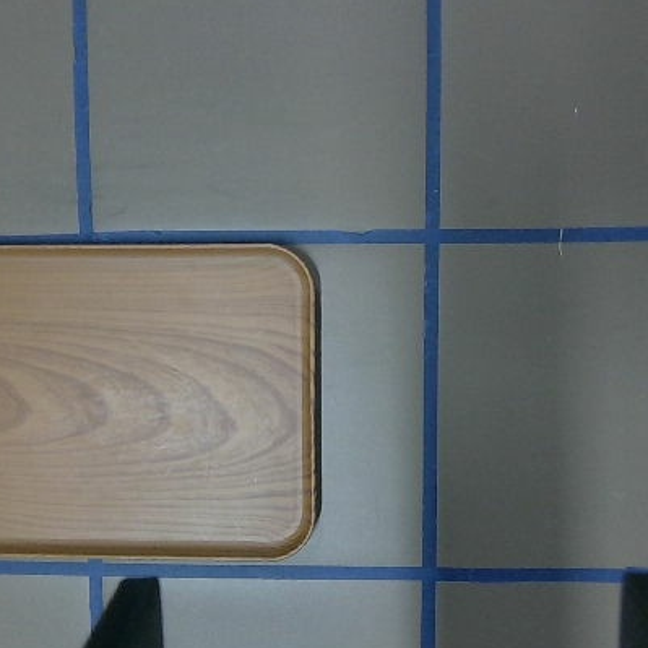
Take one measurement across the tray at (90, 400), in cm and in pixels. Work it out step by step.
Actual size ≈ 22.3 cm
Opposite edges: (98, 246), (98, 554)
Apparent size = 554 − 246 = 308 px
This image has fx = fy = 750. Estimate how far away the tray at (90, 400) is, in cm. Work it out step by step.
Distance from the camera = focal length × actual size / apparent size = 750 × 22.3 / 308 = 54.3 cm
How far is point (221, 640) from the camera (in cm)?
54.8
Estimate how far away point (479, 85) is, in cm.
50.9
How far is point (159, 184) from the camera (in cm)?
52.4
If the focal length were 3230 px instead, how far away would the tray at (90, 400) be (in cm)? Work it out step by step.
Distance from the camera = focal length × actual size / apparent size = 3230 × 22.3 / 308 = 233.9 cm
